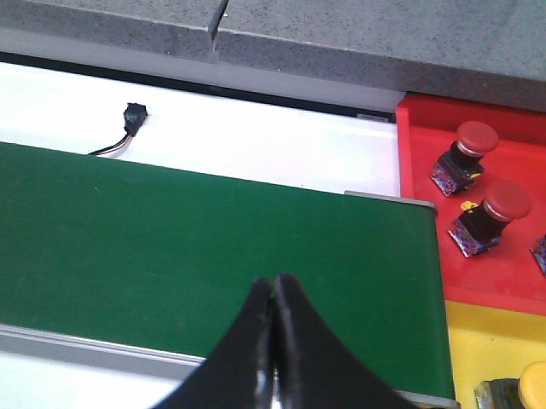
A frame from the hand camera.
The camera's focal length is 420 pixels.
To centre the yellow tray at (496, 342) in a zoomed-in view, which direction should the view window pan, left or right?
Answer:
right
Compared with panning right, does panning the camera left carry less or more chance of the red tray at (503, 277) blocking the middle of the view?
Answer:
less
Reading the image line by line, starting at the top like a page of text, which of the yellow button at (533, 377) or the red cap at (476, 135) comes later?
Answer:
the yellow button
